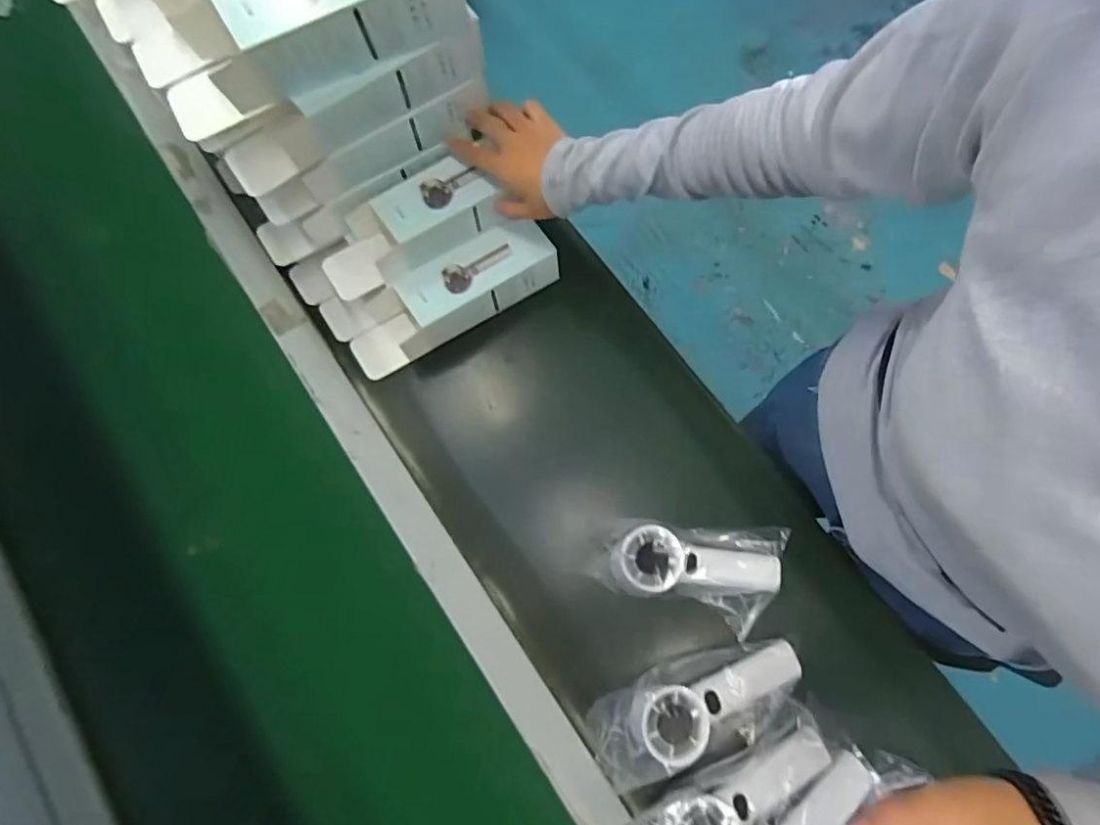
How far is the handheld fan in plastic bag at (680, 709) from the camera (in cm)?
49.6
